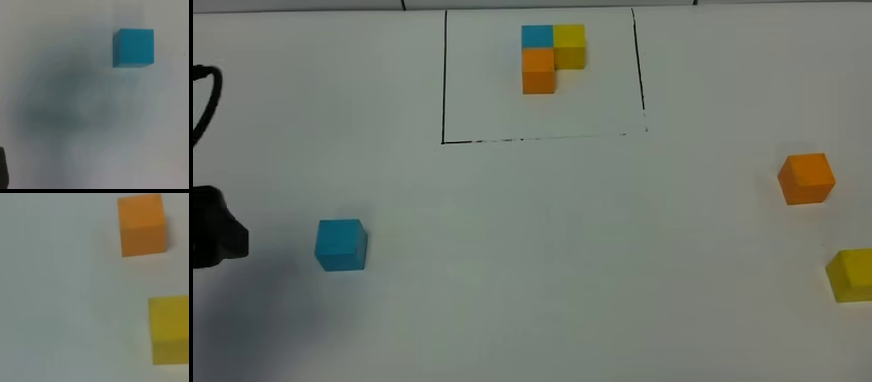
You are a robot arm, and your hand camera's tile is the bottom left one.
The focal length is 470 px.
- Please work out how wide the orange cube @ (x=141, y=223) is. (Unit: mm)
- 40 mm
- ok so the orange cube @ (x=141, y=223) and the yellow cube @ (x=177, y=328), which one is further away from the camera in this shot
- The orange cube
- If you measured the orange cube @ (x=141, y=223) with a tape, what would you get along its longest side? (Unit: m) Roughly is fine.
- 0.06 m
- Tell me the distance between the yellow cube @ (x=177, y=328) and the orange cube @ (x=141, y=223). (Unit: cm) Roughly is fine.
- 12 cm
